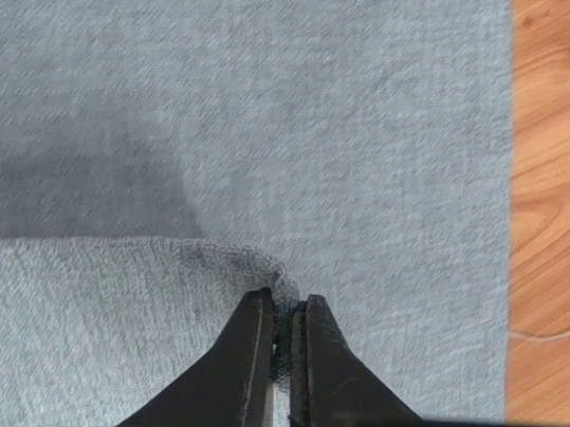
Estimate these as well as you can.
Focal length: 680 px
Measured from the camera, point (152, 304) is 7 in away.
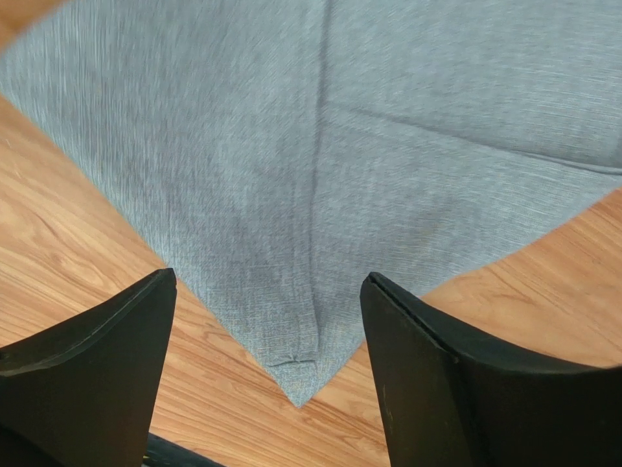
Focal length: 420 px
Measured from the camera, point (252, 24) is 8 in away.
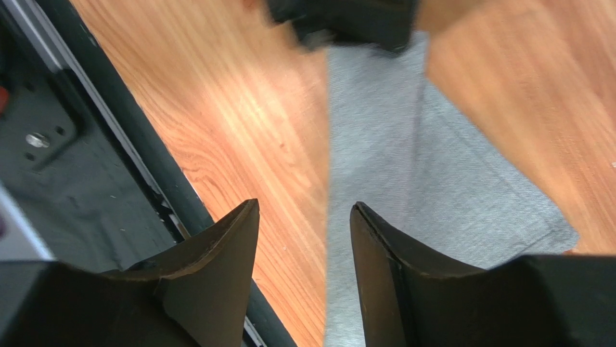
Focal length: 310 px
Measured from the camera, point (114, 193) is 10 in away.
